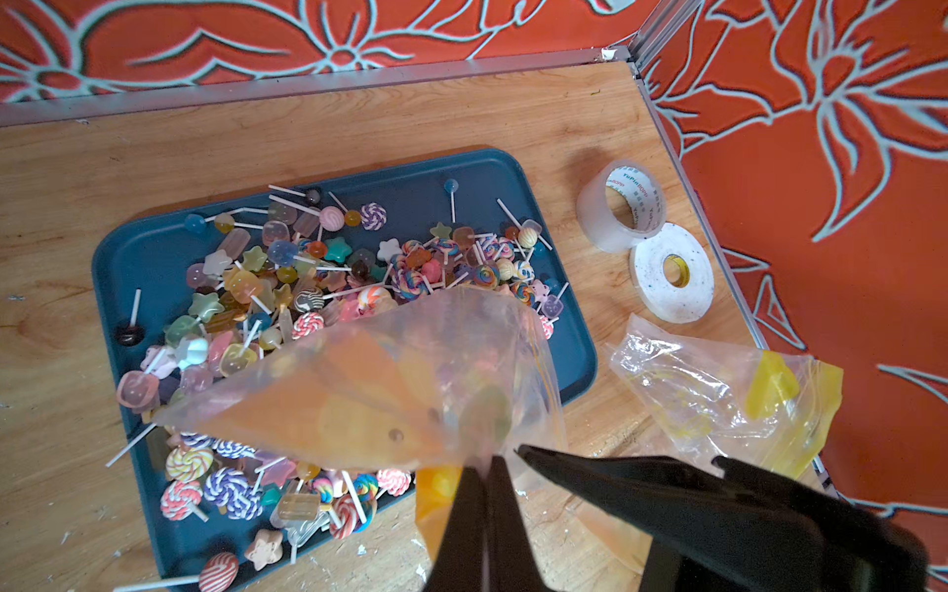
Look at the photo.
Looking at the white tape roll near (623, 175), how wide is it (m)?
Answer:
0.103
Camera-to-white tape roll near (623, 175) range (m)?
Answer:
0.401
